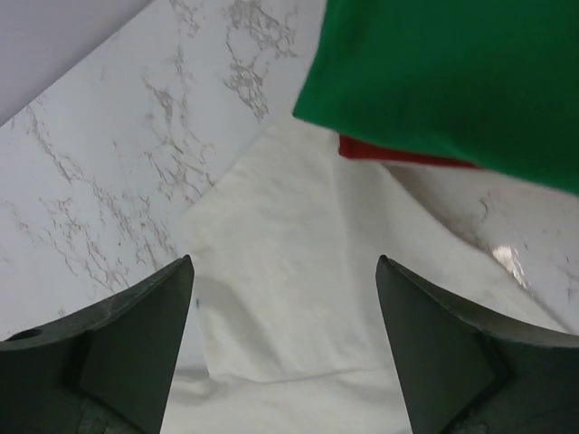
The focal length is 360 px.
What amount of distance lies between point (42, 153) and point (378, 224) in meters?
0.36

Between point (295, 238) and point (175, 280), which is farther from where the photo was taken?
point (295, 238)

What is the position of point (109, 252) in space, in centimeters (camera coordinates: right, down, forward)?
(-17.7, 3.5, 34.8)

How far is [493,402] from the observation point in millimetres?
66

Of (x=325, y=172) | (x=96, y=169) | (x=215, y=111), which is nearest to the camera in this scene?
(x=325, y=172)

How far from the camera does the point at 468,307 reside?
0.299 feet

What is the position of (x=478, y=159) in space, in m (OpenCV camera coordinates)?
(0.064, -0.020, 0.118)

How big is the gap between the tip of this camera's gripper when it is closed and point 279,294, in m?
0.13

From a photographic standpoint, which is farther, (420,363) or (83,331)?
(420,363)

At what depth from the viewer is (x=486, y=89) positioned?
0.11m

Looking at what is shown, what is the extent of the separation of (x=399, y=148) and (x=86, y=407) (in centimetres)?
12.1

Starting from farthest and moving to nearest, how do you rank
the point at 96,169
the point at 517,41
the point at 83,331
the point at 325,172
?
1. the point at 96,169
2. the point at 325,172
3. the point at 517,41
4. the point at 83,331

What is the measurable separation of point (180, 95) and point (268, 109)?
85mm

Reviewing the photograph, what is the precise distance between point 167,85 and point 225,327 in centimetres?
21.3

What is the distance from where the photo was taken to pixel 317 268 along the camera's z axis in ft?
0.85

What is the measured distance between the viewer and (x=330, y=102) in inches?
5.47

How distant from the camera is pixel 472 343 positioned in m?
0.07

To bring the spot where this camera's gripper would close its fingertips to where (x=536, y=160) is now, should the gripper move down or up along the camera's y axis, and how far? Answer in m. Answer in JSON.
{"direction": "up", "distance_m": 0.039}

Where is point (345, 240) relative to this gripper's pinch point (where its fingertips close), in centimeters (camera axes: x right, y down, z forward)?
(4.2, -0.5, 10.2)

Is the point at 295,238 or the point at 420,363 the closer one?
the point at 420,363

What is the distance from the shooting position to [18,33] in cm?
29.5

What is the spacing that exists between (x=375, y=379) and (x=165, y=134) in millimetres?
259

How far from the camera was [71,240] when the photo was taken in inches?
14.55

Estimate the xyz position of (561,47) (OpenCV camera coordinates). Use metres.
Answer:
(0.075, -0.047, 0.096)

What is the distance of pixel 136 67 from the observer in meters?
0.31

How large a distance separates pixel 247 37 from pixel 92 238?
0.25 meters

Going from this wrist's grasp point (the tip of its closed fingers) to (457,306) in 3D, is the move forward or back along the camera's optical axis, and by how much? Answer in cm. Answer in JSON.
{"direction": "back", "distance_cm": 5.7}
